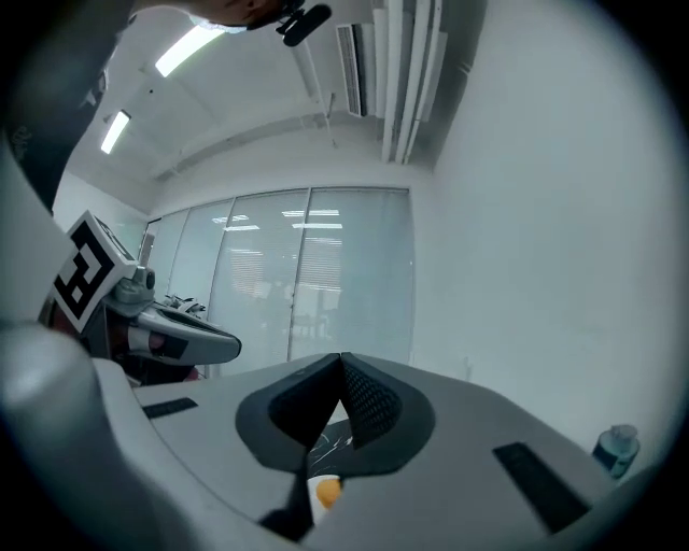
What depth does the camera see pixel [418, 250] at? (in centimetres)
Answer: 139.5
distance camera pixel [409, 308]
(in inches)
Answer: 53.0
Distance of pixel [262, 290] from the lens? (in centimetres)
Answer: 150.9
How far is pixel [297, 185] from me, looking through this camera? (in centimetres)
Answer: 168.8
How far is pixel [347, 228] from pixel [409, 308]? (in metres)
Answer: 0.945
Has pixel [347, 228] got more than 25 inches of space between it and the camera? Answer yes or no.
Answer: Yes.
